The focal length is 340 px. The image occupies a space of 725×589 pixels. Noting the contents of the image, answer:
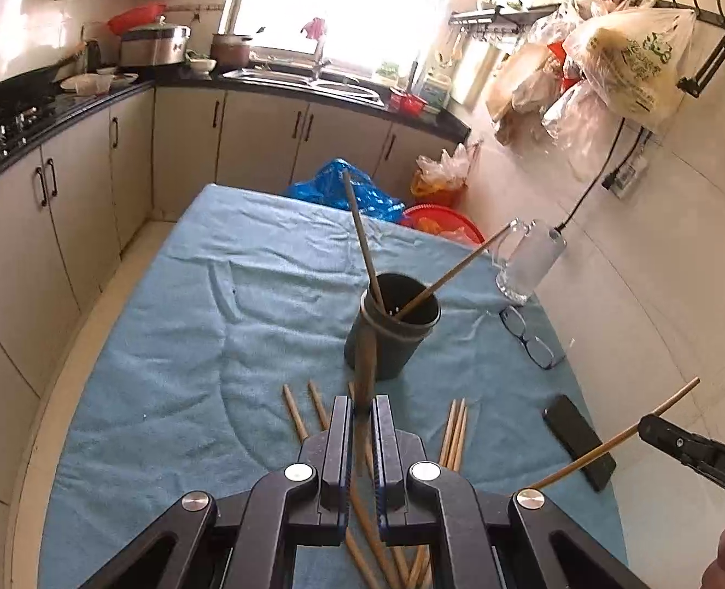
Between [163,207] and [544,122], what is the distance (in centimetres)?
171.6

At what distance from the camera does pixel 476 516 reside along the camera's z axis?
0.059 meters

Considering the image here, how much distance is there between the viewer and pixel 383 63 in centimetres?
158.4

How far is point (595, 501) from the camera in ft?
1.057

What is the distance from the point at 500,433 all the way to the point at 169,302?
0.443 metres

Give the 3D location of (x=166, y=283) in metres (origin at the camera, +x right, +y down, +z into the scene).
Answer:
(-0.251, -0.018, 0.380)

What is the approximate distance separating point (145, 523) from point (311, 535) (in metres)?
0.248

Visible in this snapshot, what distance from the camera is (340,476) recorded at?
0.074 m

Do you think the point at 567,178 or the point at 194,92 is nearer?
the point at 567,178

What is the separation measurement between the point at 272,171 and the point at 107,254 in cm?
83.1

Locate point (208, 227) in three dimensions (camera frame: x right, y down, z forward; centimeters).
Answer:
(-24.3, -10.9, 48.6)

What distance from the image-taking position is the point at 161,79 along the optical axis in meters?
1.056

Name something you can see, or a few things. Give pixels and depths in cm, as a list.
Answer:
- blue cloth (157, 336): 32.4 cm
- dark holder cup (392, 336): 32.6 cm

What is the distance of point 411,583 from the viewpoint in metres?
0.210

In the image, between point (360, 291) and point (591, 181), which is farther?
point (591, 181)

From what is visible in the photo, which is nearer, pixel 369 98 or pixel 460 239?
pixel 460 239

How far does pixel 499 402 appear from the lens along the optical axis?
1.352ft

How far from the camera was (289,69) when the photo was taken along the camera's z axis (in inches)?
60.19
